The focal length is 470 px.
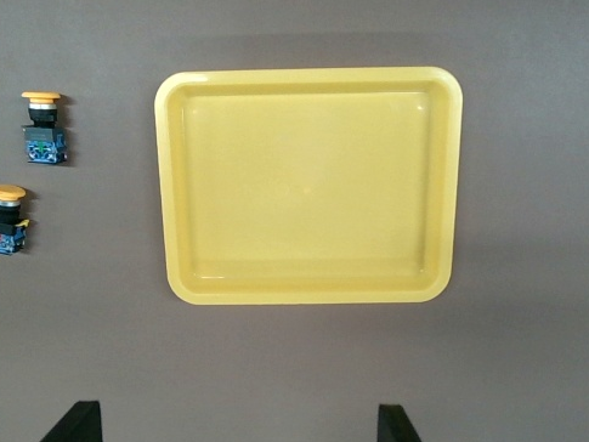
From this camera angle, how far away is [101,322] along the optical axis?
23.15 inches

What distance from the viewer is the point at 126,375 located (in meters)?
0.602

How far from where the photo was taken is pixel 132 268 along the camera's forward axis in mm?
576

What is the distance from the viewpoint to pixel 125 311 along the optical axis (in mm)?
586

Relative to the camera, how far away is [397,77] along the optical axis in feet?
1.691

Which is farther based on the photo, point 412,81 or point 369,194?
point 369,194

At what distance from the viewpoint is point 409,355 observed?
59.8 centimetres

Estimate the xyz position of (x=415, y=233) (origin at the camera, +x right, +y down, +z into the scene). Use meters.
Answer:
(0.146, 0.016, 0.571)

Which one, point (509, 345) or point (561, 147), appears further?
point (509, 345)

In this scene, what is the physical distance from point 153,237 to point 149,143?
0.112 meters

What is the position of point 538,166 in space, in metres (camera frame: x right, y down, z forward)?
(0.283, -0.062, 0.556)

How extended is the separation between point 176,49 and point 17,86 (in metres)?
0.191

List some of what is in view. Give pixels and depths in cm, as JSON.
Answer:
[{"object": "yellow-capped buttons", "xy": [5, 217], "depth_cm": 53.4}, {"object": "yellow tray", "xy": [310, 74], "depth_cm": 51.2}]

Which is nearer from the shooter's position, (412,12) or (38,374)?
(412,12)

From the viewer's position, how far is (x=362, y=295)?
559 millimetres

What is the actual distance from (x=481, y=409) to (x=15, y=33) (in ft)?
2.398

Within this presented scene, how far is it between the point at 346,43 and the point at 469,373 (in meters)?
0.433

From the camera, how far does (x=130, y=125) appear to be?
1.787 ft
